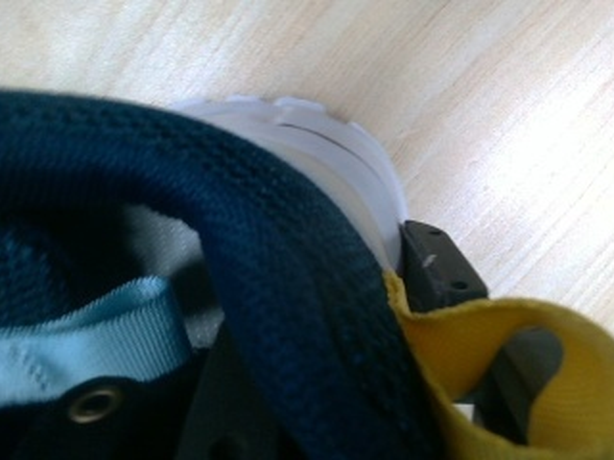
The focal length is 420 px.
Operator: How far are point (231, 79) and the navy collar at pixel (283, 288) from each other? Answer in cm.
Robot: 8.0 cm.
Operator: Report the depth value at the navy collar at pixel (283, 288). Answer in cm.
Robot: 6.5 cm.
Operator: Determine whether point (231, 79) or point (190, 150) is closer to the camera.
Robot: Point (190, 150).
Operator: What distance separates point (384, 154) from the camera? Answer in cm.
Robot: 13.0 cm.
Operator: How far from the camera would you say point (146, 152) is? Answer in cm.
Robot: 7.2 cm.
Operator: Is point (350, 368) out past 10 cm from the camera? Write 1 for yes and 0 for no.
Robot: 0
